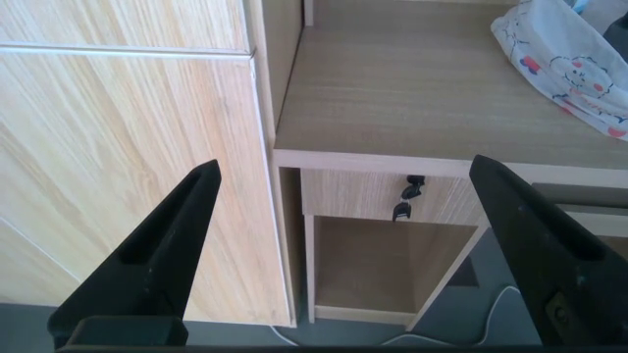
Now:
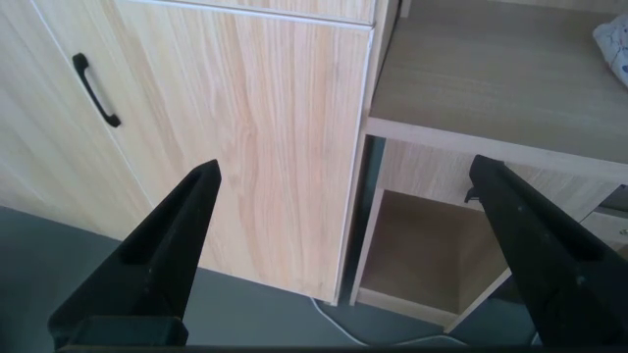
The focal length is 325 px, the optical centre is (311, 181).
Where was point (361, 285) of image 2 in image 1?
[316, 303]
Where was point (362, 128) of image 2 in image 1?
[271, 161]
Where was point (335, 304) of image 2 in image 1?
[294, 326]
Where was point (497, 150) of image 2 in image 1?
[414, 166]
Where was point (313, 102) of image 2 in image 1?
[209, 141]
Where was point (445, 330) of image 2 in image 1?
[407, 329]
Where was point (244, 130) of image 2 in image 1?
[142, 178]
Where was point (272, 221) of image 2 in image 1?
[203, 262]
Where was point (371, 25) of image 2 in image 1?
[249, 53]
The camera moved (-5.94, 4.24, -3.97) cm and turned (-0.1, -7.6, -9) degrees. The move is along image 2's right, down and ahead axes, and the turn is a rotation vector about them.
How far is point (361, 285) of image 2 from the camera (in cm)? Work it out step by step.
Same point in image 1: (316, 303)
Lens distortion: small
Corrected for the turn = (316, 303) rotated by (0.1, 7.6, 9) degrees = (340, 306)
Shift in x = 340 − 361 = -21 px
Pixels from centre = 340 − 311 = 29 px
Depth = (focal length × move right − pixels from centre × move ahead) ÷ shift = (325 × (-5.94) − 29 × (-3.97)) ÷ (-21) = (-1930.5 − (-115.13)) ÷ (-21) = -1815.37 ÷ (-21) = 86.4 cm
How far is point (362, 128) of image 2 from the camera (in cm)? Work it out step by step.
Same point in image 1: (271, 161)
Lens distortion: small
Corrected for the turn = (271, 161) rotated by (0.1, 7.6, 9) degrees = (318, 158)
Shift in x = 318 − 362 = -44 px
Pixels from centre = 318 − 311 = 7 px
Depth = (focal length × move right − pixels from centre × move ahead) ÷ shift = (325 × (-5.94) − 7 × (-3.97)) ÷ (-44) = (-1930.5 − (-27.79)) ÷ (-44) = -1902.71 ÷ (-44) = 43.2 cm
